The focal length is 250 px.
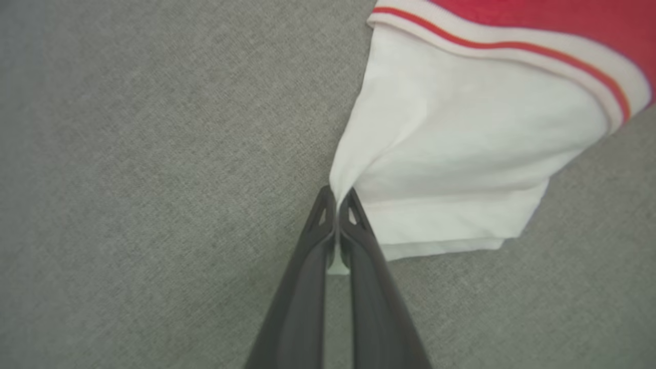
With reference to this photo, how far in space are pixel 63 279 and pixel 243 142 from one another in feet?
0.40

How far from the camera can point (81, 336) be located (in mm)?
122

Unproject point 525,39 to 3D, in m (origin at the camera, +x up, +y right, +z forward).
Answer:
(0.067, 0.097, 0.118)

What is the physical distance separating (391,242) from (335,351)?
0.06 metres

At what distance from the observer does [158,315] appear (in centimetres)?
12.1

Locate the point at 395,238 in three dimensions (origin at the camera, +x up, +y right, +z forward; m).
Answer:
(-0.029, 0.032, 0.116)

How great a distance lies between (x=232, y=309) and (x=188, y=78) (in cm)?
11.9

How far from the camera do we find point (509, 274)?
0.391 feet

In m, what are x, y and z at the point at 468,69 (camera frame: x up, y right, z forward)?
(0.053, 0.070, 0.122)

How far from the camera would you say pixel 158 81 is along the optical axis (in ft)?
0.42

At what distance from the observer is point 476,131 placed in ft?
0.36

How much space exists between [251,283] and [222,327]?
0.086 ft

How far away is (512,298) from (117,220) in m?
0.20

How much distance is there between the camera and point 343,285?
0.12 meters

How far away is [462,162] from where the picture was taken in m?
0.11

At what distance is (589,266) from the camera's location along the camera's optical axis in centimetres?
12.0

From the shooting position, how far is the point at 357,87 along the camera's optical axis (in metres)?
0.12

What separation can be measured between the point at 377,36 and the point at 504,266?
13.0 cm
